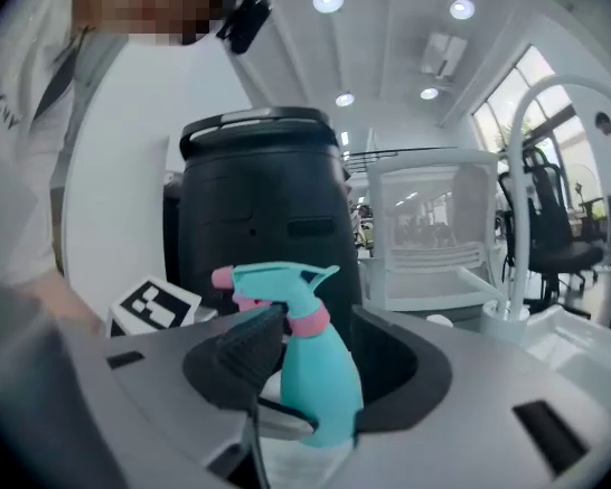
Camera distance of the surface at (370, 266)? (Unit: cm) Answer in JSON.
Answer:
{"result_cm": 55.6}
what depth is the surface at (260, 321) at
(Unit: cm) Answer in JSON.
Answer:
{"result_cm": 7.9}
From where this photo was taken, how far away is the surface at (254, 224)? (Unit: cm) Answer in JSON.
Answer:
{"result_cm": 40.4}
